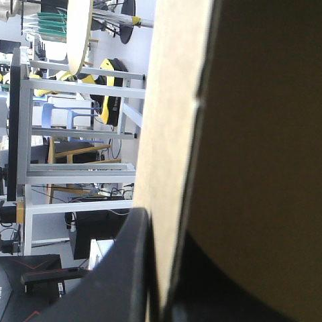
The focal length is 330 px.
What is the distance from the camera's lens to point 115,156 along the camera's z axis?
374.3 centimetres

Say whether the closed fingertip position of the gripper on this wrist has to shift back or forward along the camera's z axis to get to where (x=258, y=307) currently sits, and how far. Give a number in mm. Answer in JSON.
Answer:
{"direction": "back", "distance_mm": 57}

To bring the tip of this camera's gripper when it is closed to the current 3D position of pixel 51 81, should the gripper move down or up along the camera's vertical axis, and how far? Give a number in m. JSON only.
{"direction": "up", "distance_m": 0.454}

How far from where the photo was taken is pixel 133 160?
326.1 centimetres

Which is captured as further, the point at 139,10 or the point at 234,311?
the point at 139,10

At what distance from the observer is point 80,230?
2.539 meters

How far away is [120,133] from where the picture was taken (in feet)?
10.775

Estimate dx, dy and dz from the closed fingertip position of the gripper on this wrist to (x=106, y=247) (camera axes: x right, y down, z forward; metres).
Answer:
(-0.330, 0.500, 1.914)

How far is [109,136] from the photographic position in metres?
3.313

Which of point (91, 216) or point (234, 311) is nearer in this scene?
point (234, 311)

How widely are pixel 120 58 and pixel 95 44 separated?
1159 millimetres

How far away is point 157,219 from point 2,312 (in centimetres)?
210.0

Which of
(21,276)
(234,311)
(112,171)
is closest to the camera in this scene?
(234,311)

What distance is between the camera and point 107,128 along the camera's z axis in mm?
3915

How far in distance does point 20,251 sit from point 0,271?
1.484ft

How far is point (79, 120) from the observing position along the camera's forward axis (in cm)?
439.6

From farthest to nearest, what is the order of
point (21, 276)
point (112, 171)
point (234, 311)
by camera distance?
point (112, 171) → point (21, 276) → point (234, 311)

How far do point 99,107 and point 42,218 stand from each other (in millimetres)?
1427

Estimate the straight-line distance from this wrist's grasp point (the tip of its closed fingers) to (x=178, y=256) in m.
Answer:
0.040

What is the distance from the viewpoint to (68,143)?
3636 mm

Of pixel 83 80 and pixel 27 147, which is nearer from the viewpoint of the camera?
pixel 27 147

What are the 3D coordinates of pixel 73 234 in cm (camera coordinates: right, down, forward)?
(-68.0, 57.0, 259.7)

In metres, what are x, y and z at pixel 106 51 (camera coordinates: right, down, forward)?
(-0.676, -1.350, 4.032)

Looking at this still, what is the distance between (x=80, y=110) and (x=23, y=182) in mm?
2452

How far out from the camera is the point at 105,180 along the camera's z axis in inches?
92.35

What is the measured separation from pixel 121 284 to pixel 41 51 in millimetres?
3898

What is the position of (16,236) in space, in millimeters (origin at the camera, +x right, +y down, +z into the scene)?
(-1109, 581, 2578)
